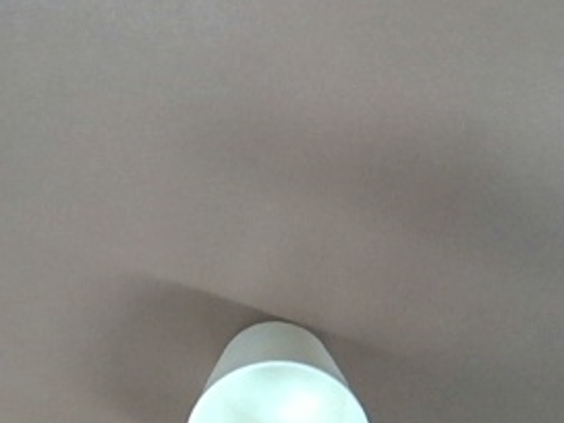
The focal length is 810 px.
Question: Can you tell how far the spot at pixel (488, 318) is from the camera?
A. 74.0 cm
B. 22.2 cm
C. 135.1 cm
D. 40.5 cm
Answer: D

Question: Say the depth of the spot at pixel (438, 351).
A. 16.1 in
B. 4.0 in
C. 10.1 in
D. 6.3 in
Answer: A

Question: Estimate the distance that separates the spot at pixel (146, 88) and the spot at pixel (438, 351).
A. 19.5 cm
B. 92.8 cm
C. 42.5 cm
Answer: A

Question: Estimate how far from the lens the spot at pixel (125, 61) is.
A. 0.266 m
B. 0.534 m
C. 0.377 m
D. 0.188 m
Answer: C

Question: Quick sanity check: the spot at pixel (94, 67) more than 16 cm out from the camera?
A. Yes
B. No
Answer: A

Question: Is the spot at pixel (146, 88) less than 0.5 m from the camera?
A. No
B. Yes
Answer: B

